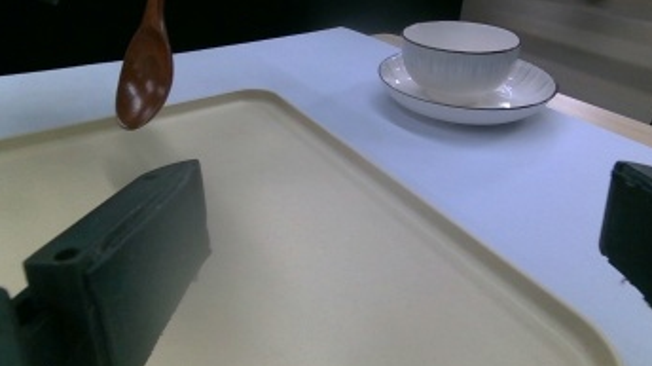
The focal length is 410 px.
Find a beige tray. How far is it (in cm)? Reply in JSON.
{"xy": [345, 285], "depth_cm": 21.9}
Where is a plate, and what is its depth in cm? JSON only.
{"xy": [503, 110], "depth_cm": 35.7}
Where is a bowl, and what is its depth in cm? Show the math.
Location: (457, 54)
Edges: (404, 62), (514, 62)
Span in pixels = 514 - 404 = 110 px
Real span: about 10.0 cm
Distance from the camera = focal length * real span / span in pixels = 410 * 10.0 / 110 = 37.3 cm
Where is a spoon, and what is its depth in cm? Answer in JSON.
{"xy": [144, 76], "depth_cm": 25.1}
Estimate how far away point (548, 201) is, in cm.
29.4
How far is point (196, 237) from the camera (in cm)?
8.0
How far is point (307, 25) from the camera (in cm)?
110.4
